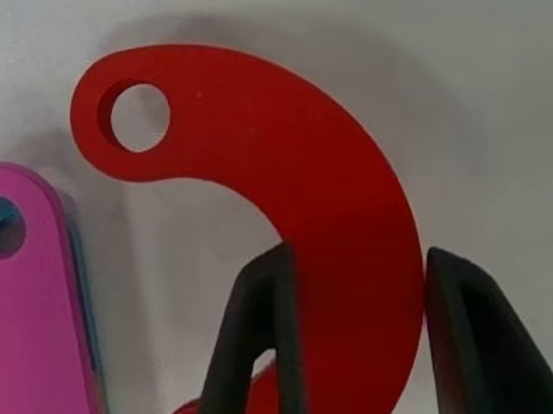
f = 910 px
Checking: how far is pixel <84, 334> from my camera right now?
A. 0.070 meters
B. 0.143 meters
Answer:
B
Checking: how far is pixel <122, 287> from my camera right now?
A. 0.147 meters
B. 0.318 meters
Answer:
A
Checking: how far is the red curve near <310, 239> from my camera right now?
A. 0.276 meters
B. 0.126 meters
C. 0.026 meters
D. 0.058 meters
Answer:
B
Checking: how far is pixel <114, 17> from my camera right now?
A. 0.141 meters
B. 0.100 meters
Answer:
A
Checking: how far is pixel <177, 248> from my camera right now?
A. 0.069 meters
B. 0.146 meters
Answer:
B
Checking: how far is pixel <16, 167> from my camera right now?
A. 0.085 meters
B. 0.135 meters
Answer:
B
